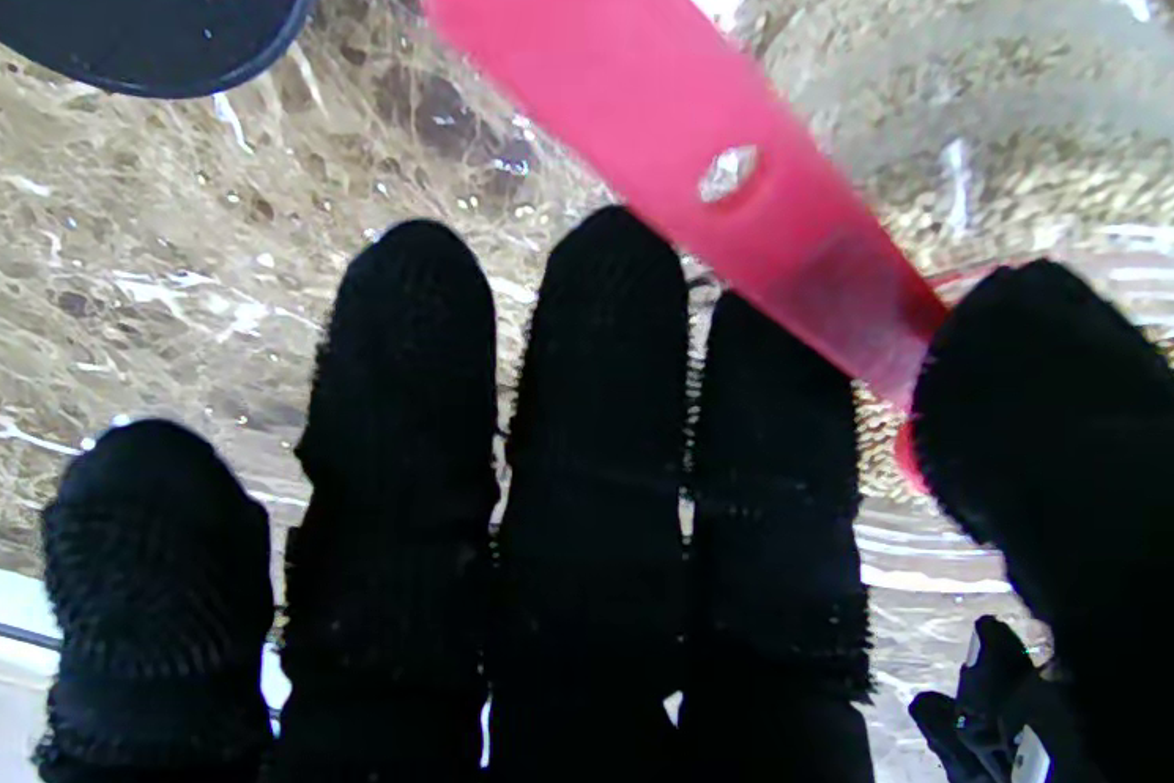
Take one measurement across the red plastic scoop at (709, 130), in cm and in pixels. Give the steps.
Real span ≈ 1.6 cm
Opposite edges: (636, 212), (762, 72)
Span in the image = √((762 - 636)² + (212 - 72)²) = 188 px
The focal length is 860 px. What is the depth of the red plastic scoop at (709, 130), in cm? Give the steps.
Depth = focal length · real span / span in the image = 860 · 1.6 / 188 = 7.3 cm
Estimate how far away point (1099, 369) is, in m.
0.07
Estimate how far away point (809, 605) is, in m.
0.09
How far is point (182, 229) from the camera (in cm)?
23.1
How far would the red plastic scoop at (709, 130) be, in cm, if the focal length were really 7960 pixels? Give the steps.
Depth = focal length · real span / span in the image = 7960 · 1.6 / 188 = 67.7 cm
